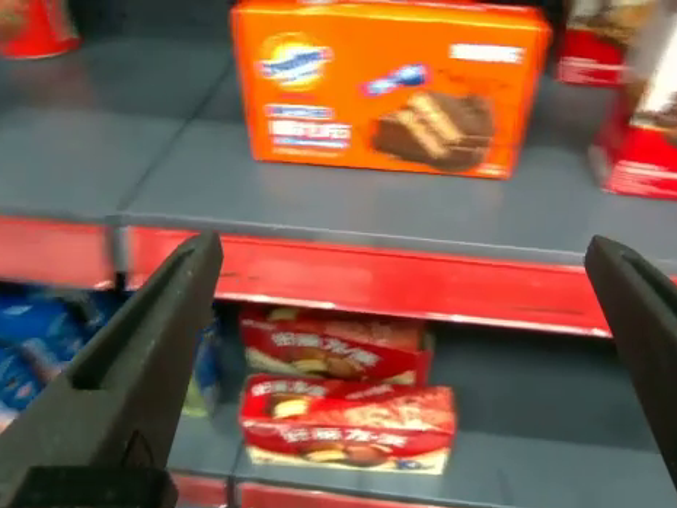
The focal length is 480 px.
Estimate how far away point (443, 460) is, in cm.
59.1
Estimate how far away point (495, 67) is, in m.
0.291
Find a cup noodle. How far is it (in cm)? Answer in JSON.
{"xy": [322, 422], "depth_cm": 54.1}
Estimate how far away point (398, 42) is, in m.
0.283
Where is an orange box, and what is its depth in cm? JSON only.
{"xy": [390, 82], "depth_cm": 29.9}
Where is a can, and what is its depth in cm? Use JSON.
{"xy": [28, 26], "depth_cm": 44.3}
